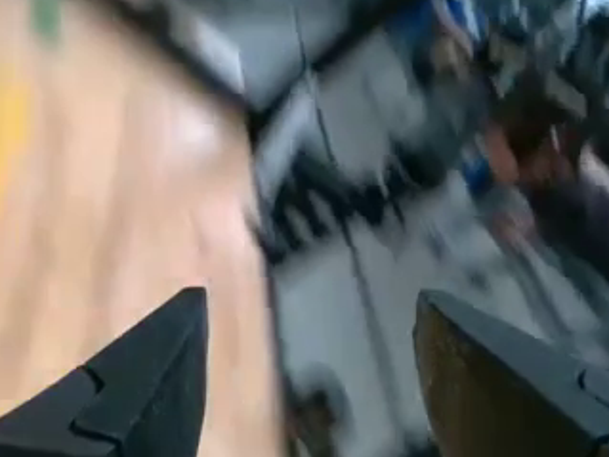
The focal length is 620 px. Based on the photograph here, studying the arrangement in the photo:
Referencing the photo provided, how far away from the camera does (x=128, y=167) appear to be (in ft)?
1.759

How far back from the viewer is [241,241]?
2.029 feet

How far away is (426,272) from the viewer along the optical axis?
3.671 metres

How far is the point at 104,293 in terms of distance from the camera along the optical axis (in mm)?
425

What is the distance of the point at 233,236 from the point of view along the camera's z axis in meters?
0.613

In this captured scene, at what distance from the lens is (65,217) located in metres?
0.438

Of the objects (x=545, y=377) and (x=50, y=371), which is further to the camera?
(x=50, y=371)

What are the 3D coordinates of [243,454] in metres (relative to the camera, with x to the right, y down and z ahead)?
(-0.044, 0.160, 0.443)

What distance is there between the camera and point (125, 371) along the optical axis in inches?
2.86

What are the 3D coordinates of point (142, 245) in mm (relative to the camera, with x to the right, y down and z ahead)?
(-131, 14, 488)

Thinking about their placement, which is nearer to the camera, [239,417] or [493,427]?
[493,427]

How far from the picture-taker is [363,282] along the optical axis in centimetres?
290.1

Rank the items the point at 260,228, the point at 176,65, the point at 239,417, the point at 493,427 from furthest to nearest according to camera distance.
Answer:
the point at 176,65, the point at 260,228, the point at 239,417, the point at 493,427

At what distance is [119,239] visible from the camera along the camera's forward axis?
47.1 cm

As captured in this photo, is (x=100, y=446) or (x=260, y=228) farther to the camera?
(x=260, y=228)

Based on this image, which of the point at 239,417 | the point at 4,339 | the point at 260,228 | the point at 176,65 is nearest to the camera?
the point at 4,339

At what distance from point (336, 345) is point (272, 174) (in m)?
1.668

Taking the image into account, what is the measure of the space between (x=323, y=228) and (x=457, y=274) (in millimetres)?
3176

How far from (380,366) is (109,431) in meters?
2.534

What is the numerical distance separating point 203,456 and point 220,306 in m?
0.143

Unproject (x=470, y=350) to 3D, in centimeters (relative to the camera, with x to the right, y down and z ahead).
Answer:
(2.2, 1.6, 8.6)

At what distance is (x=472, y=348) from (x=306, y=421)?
421 mm

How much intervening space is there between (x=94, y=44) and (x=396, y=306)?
100.90 inches
